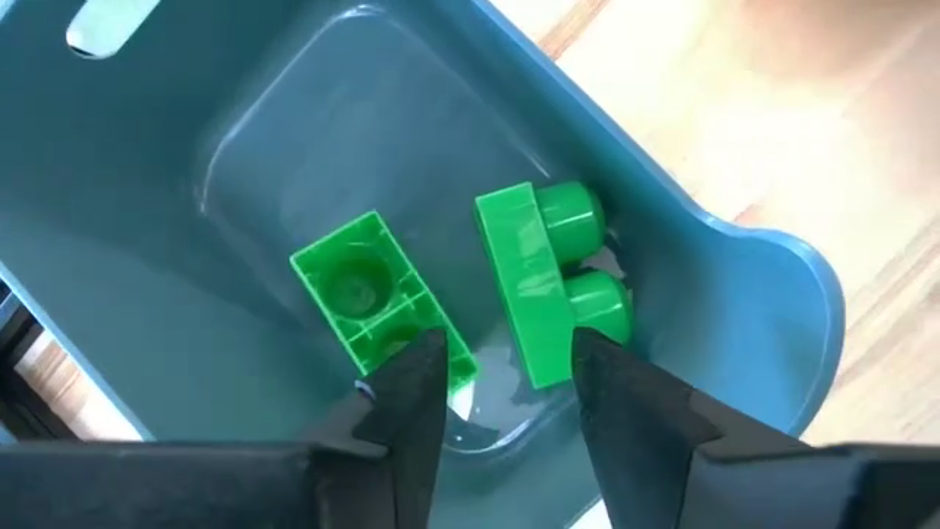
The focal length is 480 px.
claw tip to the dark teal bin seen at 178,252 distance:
136 millimeters
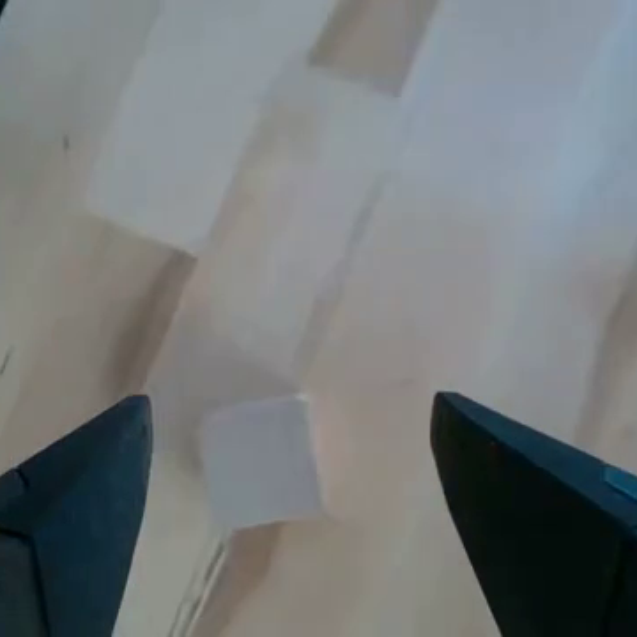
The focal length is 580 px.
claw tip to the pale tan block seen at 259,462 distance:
69 millimeters
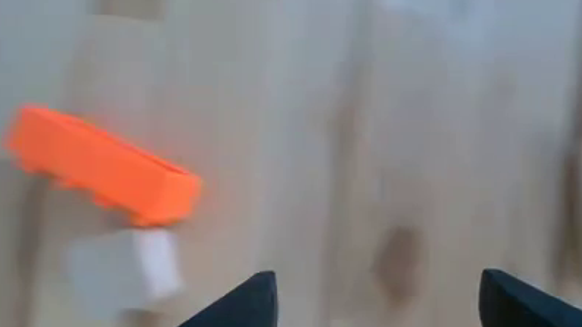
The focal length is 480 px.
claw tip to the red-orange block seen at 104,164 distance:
122 millimeters
